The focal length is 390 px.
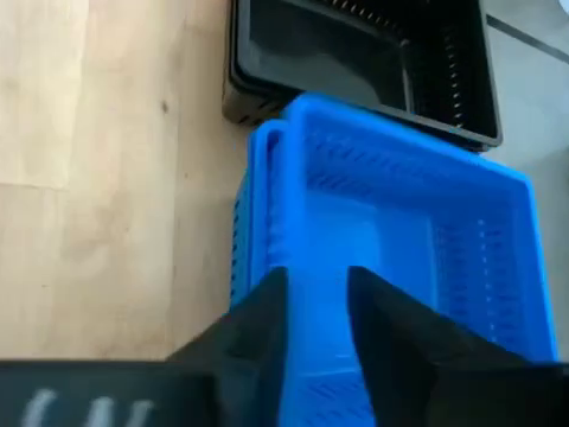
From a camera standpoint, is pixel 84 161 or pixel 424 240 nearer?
pixel 84 161

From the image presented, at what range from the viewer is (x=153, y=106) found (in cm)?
19.1

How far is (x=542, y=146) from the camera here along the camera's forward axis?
189.0cm

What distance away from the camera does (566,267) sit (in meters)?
1.745

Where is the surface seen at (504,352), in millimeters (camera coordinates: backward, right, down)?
(-61, 35, 22)

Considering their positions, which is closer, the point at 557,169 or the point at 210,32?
the point at 210,32

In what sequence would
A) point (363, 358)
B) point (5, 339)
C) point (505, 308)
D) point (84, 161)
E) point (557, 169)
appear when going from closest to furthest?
point (363, 358) < point (5, 339) < point (84, 161) < point (505, 308) < point (557, 169)

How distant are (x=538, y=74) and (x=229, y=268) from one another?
2.422 meters

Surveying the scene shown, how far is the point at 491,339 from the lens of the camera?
0.199 m

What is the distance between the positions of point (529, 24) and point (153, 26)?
254.1cm

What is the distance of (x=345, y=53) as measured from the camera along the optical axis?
0.253 meters

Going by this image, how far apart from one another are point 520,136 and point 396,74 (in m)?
1.888

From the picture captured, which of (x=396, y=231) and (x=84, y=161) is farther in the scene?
(x=396, y=231)

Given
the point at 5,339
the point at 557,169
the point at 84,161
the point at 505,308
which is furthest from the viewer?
the point at 557,169

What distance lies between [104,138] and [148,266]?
0.206ft

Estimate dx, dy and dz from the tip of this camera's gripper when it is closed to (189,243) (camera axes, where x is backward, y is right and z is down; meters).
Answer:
(-0.075, -0.056, -0.005)

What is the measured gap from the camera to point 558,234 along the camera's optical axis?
70.20 inches

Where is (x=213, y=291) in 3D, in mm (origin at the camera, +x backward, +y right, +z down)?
(-185, -34, 38)

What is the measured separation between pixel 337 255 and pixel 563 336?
6.236ft

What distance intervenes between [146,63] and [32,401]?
0.190 m

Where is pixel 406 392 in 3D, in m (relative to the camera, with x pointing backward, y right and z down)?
(-0.067, 0.021, 0.032)

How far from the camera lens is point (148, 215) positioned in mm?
179

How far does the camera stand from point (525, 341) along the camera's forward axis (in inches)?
7.31

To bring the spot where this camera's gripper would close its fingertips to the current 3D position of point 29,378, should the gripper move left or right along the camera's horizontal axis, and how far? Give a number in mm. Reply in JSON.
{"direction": "left", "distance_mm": 33}

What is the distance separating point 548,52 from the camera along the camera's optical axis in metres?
2.137

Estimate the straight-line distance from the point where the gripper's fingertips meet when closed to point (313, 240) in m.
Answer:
0.088

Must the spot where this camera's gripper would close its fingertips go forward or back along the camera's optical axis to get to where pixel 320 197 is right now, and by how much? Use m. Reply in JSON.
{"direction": "forward", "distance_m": 0.089}
